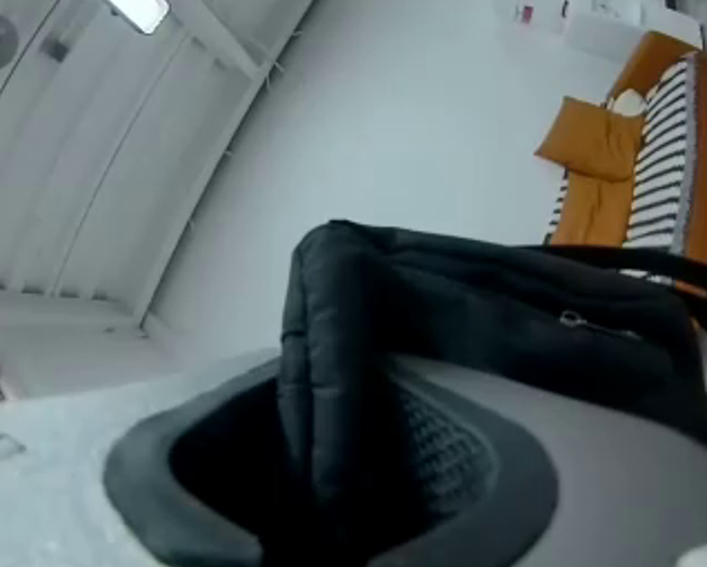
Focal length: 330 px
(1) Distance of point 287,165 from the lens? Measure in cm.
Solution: The camera is 222.0 cm from point 287,165.
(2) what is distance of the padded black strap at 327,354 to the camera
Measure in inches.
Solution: 4.0 in, roughly.
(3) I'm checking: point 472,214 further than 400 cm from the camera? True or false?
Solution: False
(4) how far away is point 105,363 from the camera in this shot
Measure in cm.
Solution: I'd say 195.2 cm.
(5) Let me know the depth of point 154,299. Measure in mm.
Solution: Estimated at 2442 mm.
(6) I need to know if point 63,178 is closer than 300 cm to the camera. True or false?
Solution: True
